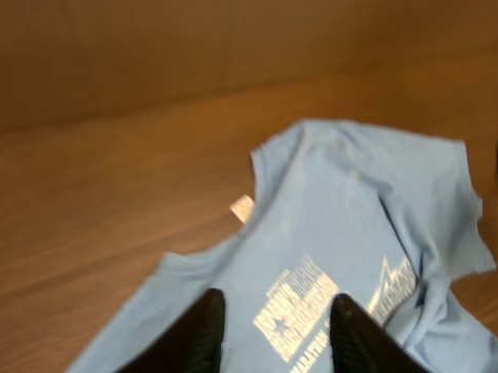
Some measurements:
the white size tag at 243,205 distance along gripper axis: 256 mm
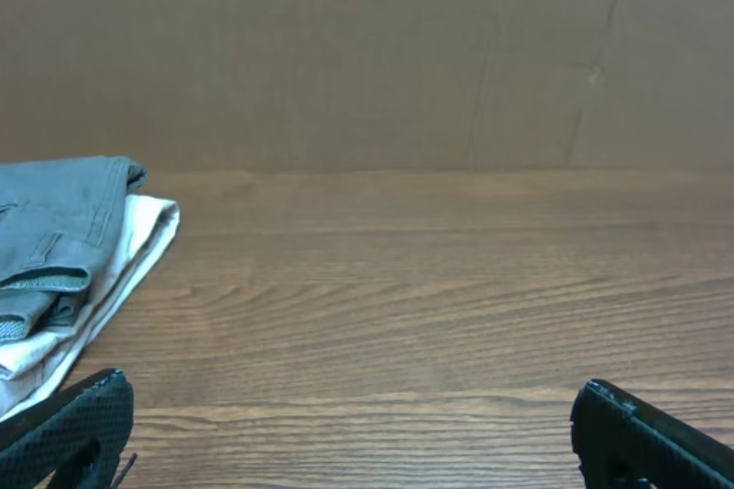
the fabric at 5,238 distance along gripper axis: 204 mm
